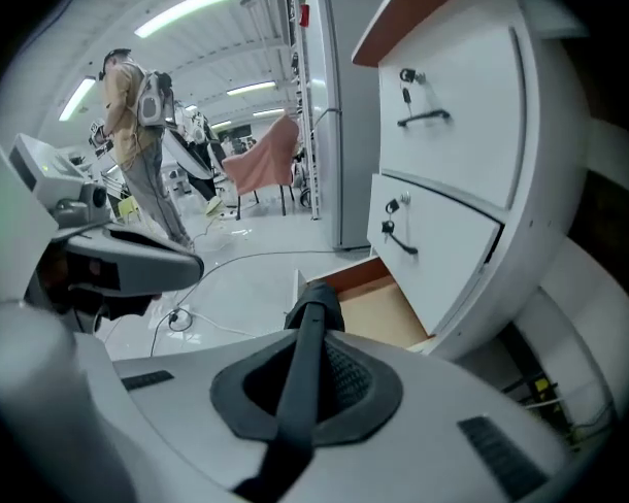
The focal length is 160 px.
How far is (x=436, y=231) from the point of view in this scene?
0.180 m

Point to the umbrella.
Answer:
[313,300]

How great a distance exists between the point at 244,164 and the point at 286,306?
4.255 ft

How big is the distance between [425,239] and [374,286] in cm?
32.6

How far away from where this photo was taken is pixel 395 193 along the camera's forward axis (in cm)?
26.8

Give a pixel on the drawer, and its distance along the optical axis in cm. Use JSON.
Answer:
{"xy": [377, 310], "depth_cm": 43.1}

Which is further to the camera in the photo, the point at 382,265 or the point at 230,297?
the point at 230,297

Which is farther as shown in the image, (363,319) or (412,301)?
(363,319)

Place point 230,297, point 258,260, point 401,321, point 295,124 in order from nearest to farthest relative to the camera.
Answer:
1. point 401,321
2. point 230,297
3. point 258,260
4. point 295,124

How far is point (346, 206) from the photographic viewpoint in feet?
2.392

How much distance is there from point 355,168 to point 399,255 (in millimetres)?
514

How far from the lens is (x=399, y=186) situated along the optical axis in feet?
0.831

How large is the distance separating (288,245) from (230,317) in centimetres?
57.1

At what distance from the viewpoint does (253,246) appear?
39.77 inches

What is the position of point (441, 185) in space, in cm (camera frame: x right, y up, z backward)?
(17.5, 9.1, -17.0)

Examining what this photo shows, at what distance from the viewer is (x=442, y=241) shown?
0.559 ft

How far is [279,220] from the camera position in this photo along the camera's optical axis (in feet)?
4.611

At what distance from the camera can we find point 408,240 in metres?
0.243

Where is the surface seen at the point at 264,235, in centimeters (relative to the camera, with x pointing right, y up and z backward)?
(-38.0, 12.2, -114.9)
